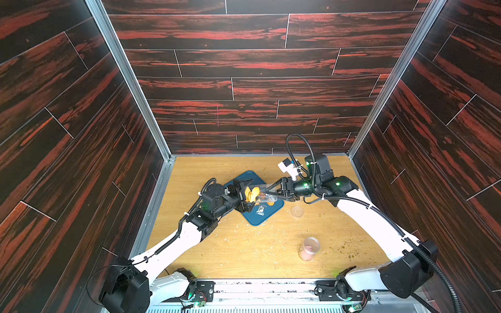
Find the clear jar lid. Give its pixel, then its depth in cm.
(297, 211), 97.3 cm
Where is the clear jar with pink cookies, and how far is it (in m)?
(311, 246), 0.825 m
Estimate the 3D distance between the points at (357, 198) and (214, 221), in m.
0.413
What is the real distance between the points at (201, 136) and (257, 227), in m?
0.619
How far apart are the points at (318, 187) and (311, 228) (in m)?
0.418
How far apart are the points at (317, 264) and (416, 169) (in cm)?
55.4
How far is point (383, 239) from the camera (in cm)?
44.6
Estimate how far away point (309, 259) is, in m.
0.818
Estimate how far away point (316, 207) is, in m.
0.988
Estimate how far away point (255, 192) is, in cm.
71.8
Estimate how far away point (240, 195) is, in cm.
67.2
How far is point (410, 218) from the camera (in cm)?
79.6
